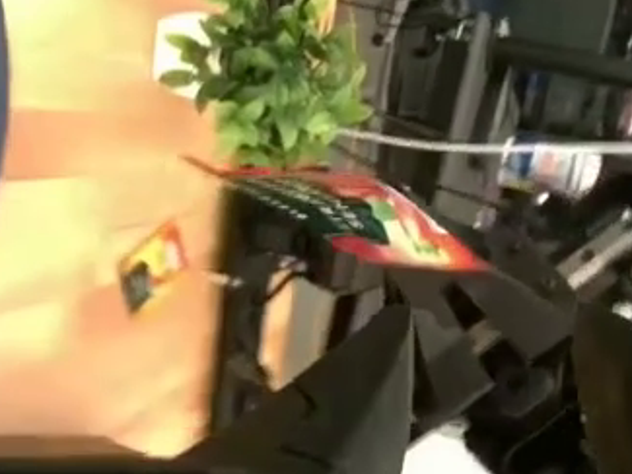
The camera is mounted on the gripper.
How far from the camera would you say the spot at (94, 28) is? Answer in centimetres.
About 47.0 cm.
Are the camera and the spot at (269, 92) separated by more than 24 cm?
Yep.
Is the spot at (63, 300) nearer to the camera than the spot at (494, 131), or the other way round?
The spot at (63, 300).
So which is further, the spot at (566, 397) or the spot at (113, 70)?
The spot at (113, 70).
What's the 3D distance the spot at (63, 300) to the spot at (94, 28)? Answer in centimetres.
About 20.3 cm.
